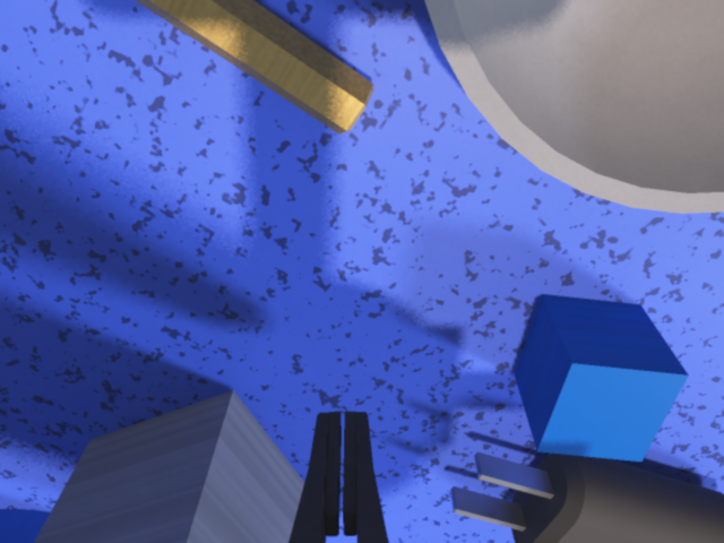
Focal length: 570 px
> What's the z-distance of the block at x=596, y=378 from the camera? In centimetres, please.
Roughly 9.8 centimetres.
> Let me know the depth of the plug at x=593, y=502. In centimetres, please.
I'd say 12.2 centimetres.
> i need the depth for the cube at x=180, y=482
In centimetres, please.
About 11.2 centimetres.
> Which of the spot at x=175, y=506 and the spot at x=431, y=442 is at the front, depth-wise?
The spot at x=175, y=506 is the nearer one.
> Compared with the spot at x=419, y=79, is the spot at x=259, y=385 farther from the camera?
Yes
